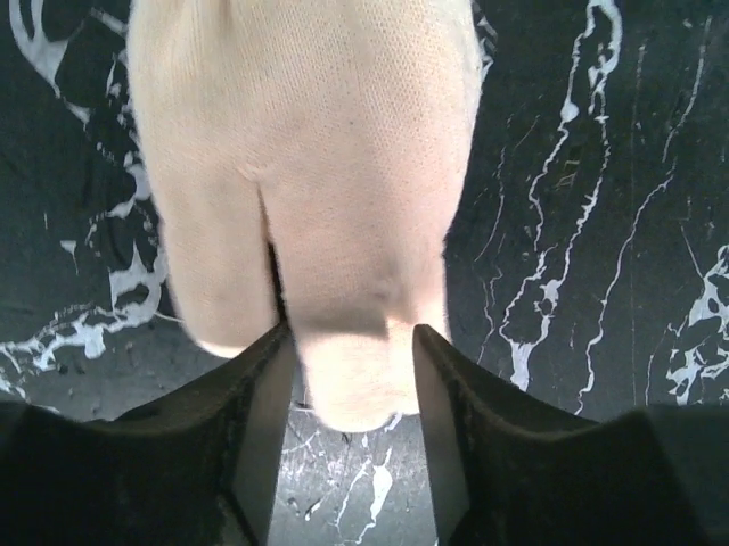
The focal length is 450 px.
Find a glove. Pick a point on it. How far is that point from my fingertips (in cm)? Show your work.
Where the fingertips would meet: at (353, 333), depth ≈ 14.9 cm
Glove: at (304, 127), depth ≈ 11.3 cm
Forward = object depth − fingertip depth = 11.3 − 14.9 = -3.6 cm
Right of the fingertips ≈ -1.2 cm
Down from the fingertips ≈ -5.6 cm
Straight-line distance = √(forward² + right² + down²) = √((-3.6)² + (-1.2)² + (-5.6)²) = 6.8 cm
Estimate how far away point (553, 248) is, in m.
0.18
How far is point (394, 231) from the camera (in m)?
0.13
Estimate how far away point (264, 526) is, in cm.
10.5
